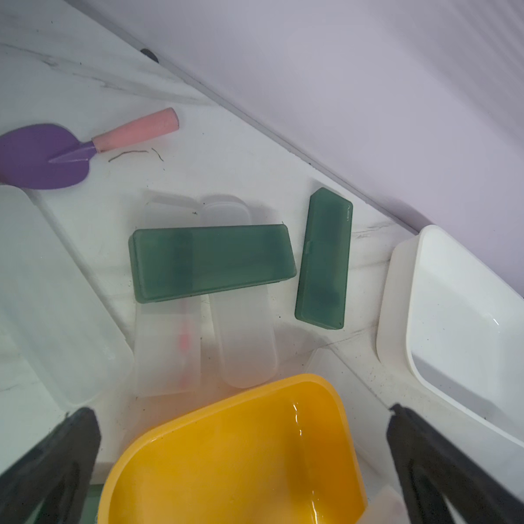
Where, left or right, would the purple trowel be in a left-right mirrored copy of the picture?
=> right
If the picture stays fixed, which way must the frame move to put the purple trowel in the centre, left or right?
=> left
